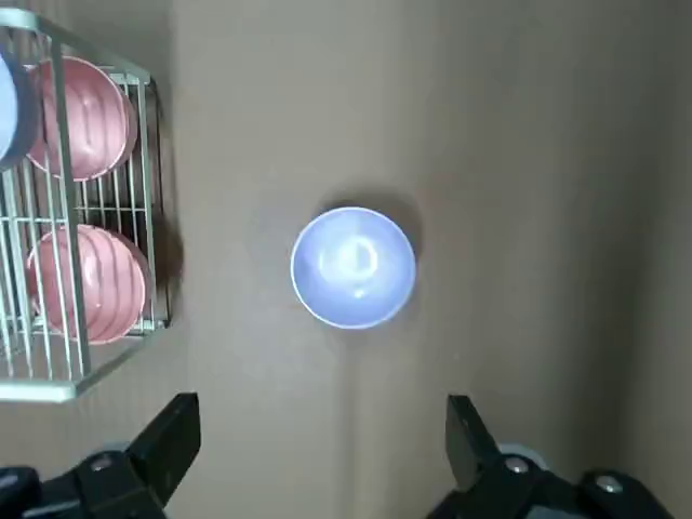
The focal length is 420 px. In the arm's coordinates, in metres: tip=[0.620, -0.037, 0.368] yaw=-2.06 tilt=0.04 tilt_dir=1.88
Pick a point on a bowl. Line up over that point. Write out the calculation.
Bowl: pixel (353, 266)
Where the gripper would land: (354, 261)
Offset right in the image ≈ -0.002 m
Offset up in the image ≈ -0.007 m
Image right, in the arm's axes = (cos(yaw), sin(yaw)) = (cos(-2.06), sin(-2.06)) = (-0.470, -0.883)
Image up, in the arm's axes = (-sin(yaw), cos(yaw)) = (0.883, -0.470)
Move = offset right * image right + offset up * image up = -0.002 * (-0.470, -0.883) + (-0.007) * (0.883, -0.470) = (-0.005, 0.005) m
Goal = tip + move = (0.620, -0.037) + (-0.005, 0.005) = (0.615, -0.032) m
Distance to move = sqrt((-0.005)^2 + 0.005^2) = 0.007 m
Lined up before the move (within 0.02 m)? 0.007 < 0.02, so yes
